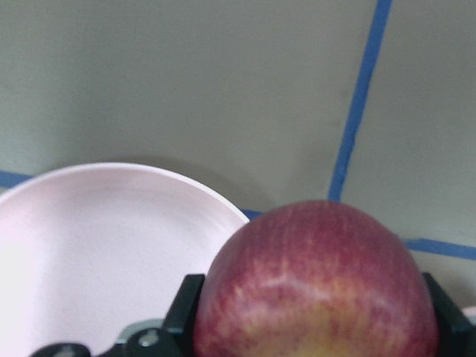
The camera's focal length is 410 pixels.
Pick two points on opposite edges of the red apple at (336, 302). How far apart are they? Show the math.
Actual size ≈ 6.8 cm
Opposite edges: (199, 302), (430, 302)
Size in the image = 430 − 199 = 231 px
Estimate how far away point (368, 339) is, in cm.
10.6
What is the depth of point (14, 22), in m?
0.229
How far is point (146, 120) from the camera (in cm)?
25.1
